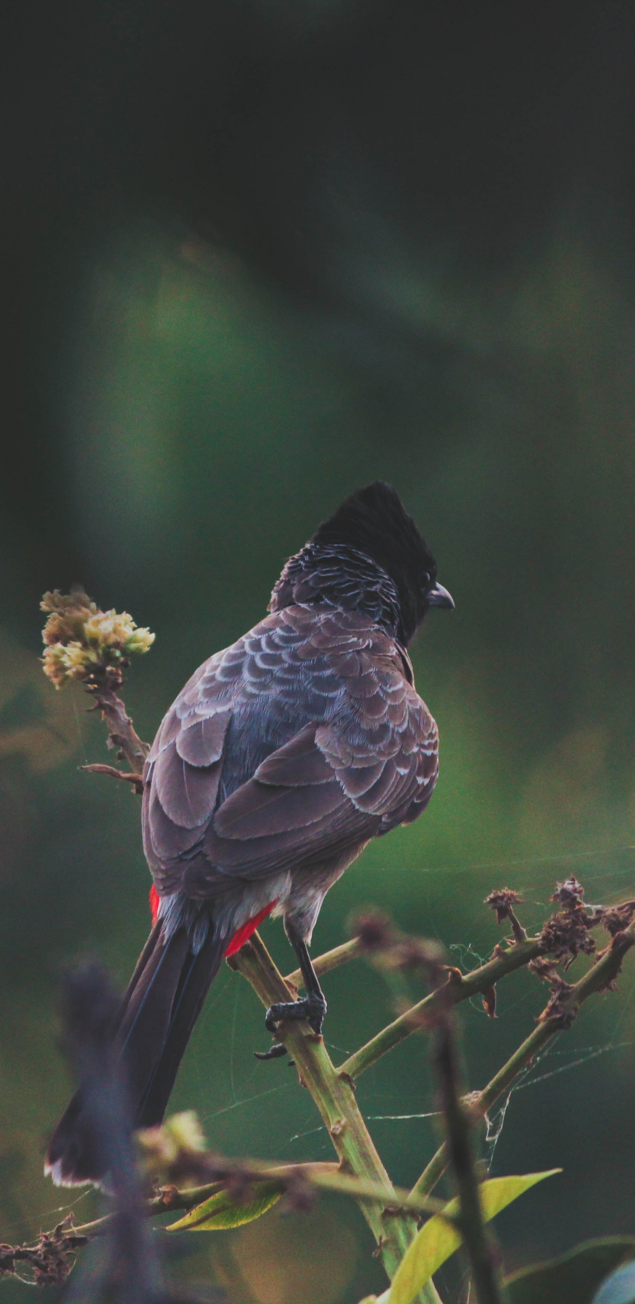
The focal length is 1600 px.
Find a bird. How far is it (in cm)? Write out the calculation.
Position in the image: (274, 789)
Endpoints: (87, 1180), (405, 513)
Size in the image = sqrt((405 - 87)^2 + (1180 - 513)^2) = 739 px
Physical size ≈ 18.5 cm
Depth = focal length * physical size / size in the image = 1600 * 18.5 / 739 = 40.1 cm
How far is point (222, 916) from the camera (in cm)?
33.8
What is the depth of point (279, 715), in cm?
41.0
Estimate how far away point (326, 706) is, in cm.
42.2
